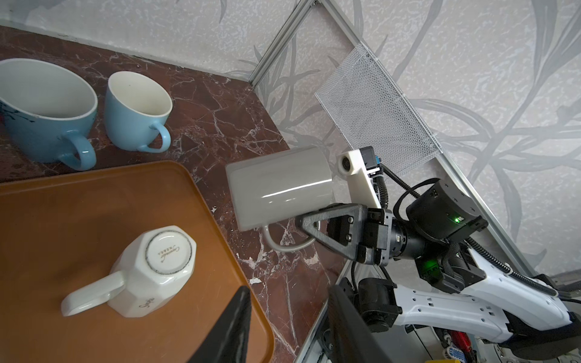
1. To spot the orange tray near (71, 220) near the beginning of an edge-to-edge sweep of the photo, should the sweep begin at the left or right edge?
Left
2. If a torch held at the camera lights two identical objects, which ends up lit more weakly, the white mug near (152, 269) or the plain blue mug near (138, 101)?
The plain blue mug
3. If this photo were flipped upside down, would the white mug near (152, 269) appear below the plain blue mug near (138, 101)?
No
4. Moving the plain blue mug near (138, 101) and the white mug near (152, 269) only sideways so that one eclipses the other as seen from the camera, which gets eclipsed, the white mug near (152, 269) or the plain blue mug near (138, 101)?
The plain blue mug
